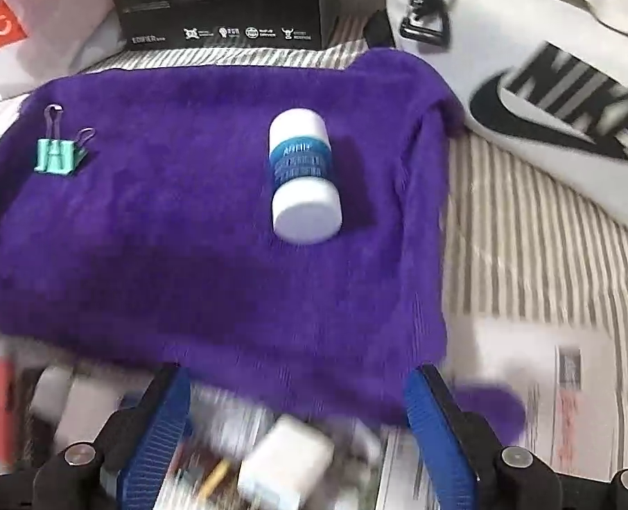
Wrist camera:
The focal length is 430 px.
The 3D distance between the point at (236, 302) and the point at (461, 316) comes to 5 inches.
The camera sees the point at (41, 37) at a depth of 12 inches.
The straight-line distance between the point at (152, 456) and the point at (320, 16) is 14 inches.
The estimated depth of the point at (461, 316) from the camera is 8 inches.
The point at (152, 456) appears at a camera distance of 3 inches.
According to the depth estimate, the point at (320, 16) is 13 inches from the camera.
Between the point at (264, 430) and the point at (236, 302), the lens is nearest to the point at (264, 430).
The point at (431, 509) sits 6 inches from the camera.
